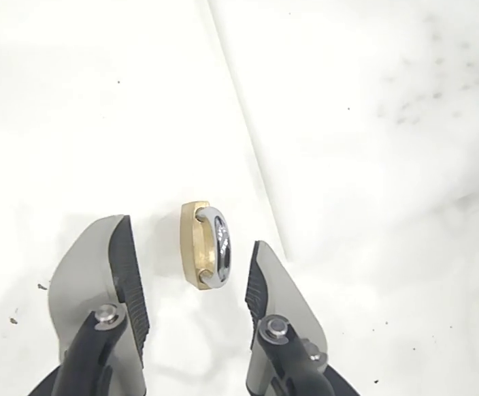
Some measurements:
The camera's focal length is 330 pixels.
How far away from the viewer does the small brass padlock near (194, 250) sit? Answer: approx. 157 mm
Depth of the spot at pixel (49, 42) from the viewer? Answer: approx. 169 mm
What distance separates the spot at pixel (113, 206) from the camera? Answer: approx. 175 mm
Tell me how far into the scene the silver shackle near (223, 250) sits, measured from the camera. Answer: approx. 135 mm
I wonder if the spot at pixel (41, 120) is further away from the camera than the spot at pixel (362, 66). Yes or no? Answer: no
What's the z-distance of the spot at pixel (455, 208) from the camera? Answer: approx. 259 mm
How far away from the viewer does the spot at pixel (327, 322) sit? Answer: approx. 218 mm
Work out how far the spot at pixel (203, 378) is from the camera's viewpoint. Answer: approx. 187 mm
